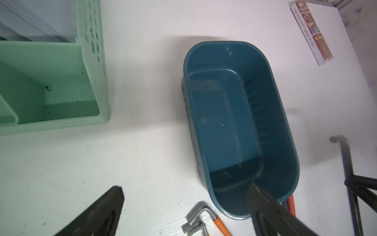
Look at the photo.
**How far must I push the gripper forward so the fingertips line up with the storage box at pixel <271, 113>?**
16.2 centimeters.

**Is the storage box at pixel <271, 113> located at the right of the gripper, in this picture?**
Yes.

